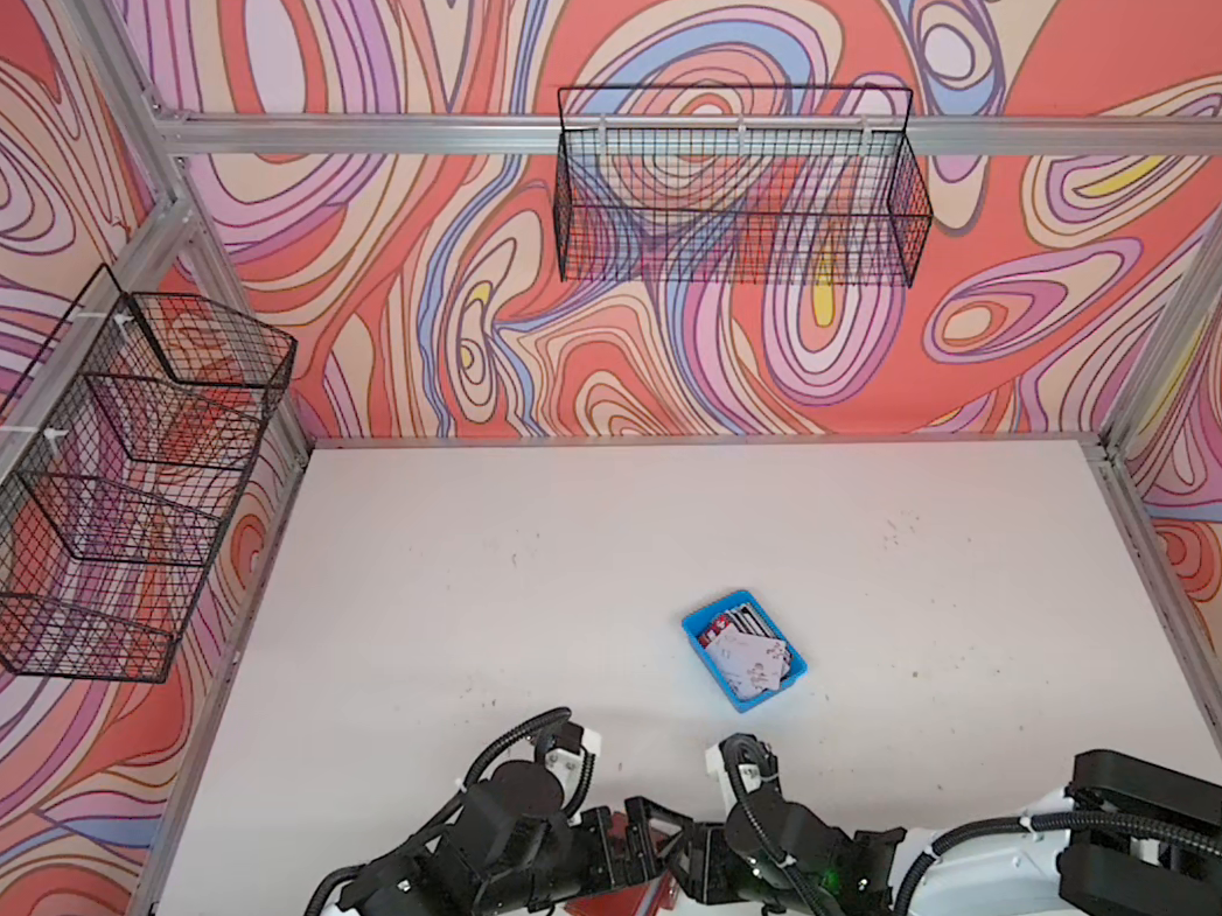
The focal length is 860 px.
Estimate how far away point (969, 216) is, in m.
1.039
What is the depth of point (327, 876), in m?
0.585
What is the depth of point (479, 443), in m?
1.282
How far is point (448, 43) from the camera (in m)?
0.878
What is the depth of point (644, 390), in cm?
122.9
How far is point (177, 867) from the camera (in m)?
0.858
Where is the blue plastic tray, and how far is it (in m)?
(695, 626), 1.008 m
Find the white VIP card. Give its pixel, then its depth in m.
(755, 664), 0.955 m
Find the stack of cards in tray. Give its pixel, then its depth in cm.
(741, 626), 99.3 cm
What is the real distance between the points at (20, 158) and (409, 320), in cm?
44.3
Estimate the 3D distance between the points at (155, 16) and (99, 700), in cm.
67.9
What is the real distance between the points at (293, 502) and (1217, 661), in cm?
123.4
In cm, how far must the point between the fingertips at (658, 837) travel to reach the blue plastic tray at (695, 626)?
28.2
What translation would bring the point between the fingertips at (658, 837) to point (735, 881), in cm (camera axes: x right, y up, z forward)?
6.8, -2.6, -3.6
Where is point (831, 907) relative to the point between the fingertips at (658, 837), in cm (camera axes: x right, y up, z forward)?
13.6, -0.9, -12.4
